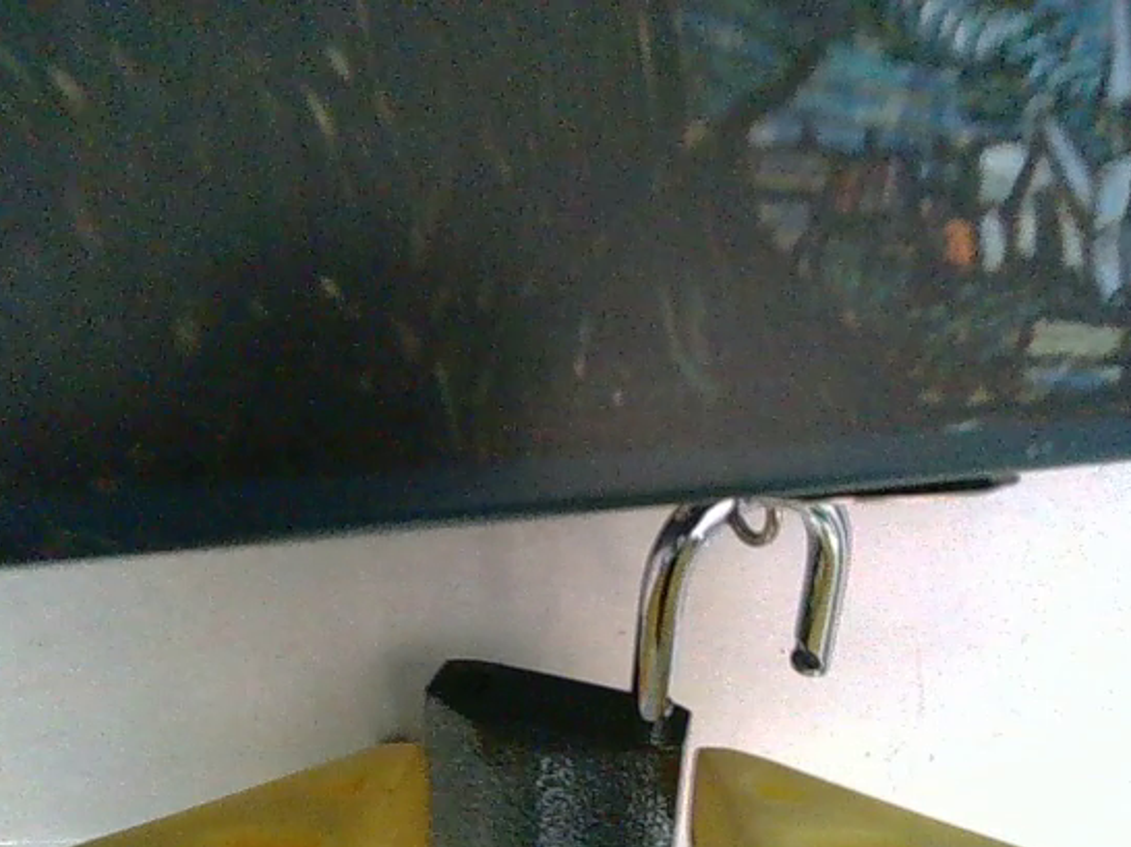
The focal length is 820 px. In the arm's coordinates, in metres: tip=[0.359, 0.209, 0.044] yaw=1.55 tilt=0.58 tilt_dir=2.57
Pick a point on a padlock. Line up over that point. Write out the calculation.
Padlock: at (554, 806)
Spot straight below the gripper: (565, 787)
Gap right in the image ≈ -0.002 m
Gap up in the image ≈ -0.001 m
Image right, in the arm's axes = (cos(yaw), sin(yaw)) = (cos(1.55), sin(1.55)) = (0.021, 1.000)
Image up, in the arm's axes = (-sin(yaw), cos(yaw)) = (-1.000, 0.021)
Move = gap right × image right + gap up × image up = -0.002 × (0.021, 1.000) + (-0.001) × (-1.000, 0.021) = (0.001, -0.002) m
New position = tip + move = (0.359, 0.209) + (0.001, -0.002) = (0.360, 0.207) m
Distance to move = √(0.001² + (-0.002)²) = 0.002 m
Already lined up (within 0.02 m)? 0.002 < 0.02, so yes
